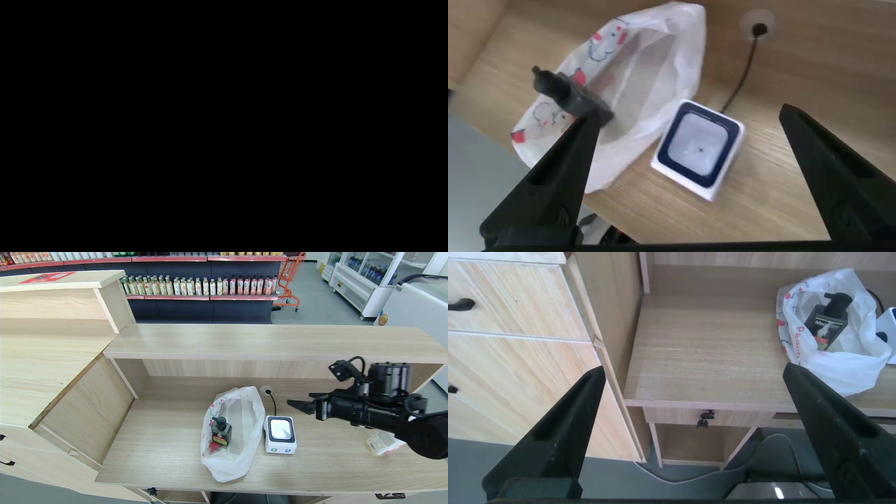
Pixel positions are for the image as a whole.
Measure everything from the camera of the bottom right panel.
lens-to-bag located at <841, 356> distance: 393 mm
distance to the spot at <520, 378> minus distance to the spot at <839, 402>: 404 mm
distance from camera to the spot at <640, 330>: 550 mm
